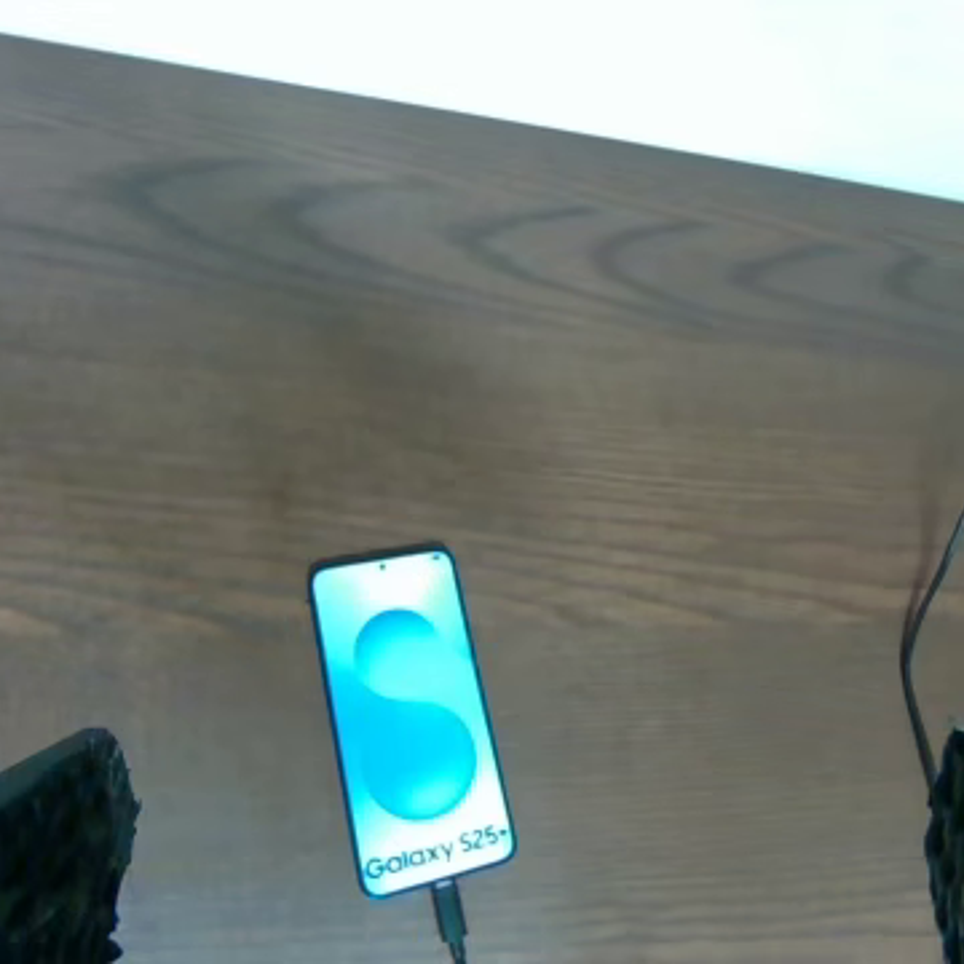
**Question:** Looking at the gripper, is the phone @ (413, 732) off to its left or its right?
**Answer:** left

**Question:** how far forward along the gripper's pointing direction is the phone @ (413, 732) relative to the finger tips
Give it in cm. Leave out the unit.
**Answer:** 26

